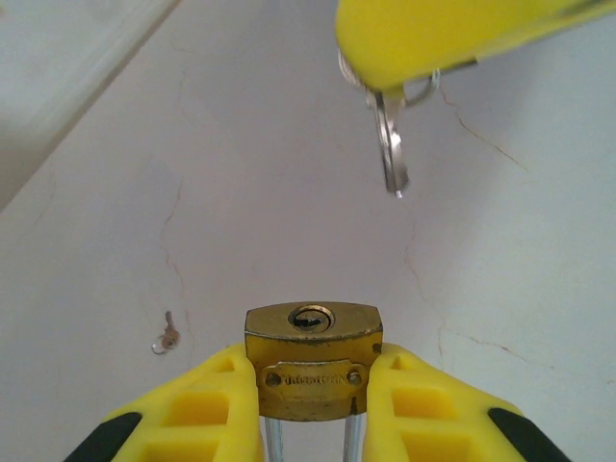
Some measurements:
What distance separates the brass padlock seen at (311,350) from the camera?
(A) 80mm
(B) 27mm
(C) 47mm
A

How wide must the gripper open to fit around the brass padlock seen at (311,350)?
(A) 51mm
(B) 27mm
B

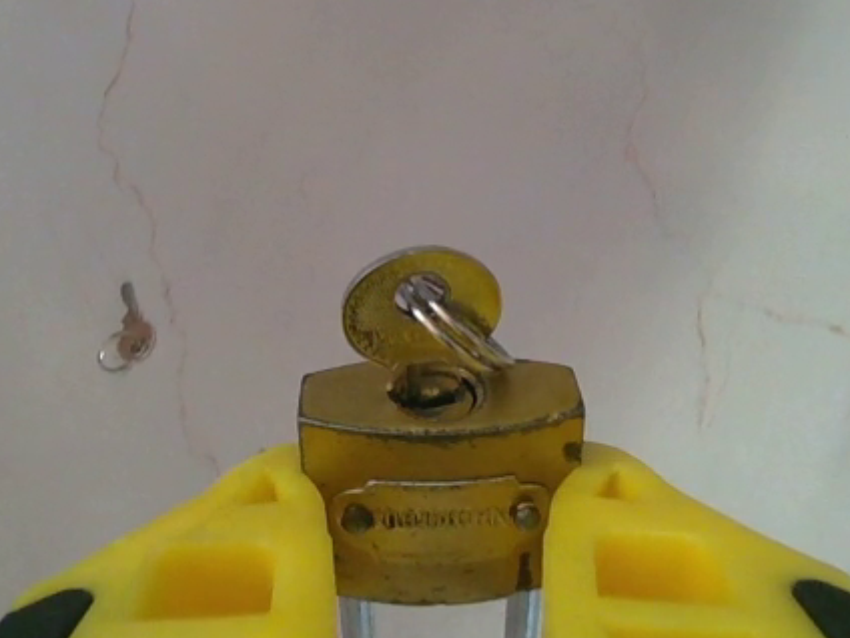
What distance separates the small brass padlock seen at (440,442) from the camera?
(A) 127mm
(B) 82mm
B

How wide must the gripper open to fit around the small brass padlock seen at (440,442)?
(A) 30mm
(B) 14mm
A

